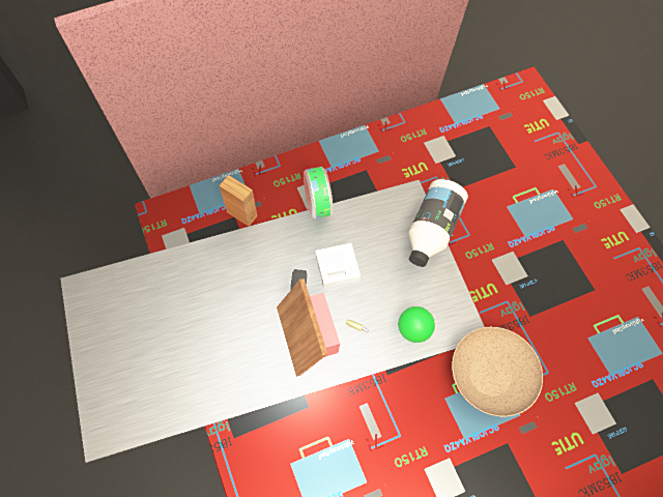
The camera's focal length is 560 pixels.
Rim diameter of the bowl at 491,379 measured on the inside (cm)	13.1 cm
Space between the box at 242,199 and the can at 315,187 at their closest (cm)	9.1 cm
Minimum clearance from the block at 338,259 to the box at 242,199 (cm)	12.7 cm
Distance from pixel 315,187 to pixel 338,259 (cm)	12.4 cm
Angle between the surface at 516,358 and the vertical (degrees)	53°
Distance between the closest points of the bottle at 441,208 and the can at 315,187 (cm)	13.1 cm
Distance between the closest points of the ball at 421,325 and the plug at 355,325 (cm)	4.7 cm
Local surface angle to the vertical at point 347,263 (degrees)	90°
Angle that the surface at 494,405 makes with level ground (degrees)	39°
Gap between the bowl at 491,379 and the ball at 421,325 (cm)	4.0 cm
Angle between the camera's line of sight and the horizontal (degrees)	67°
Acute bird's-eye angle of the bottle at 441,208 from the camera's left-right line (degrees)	65°
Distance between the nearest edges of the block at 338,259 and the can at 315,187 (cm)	5.5 cm
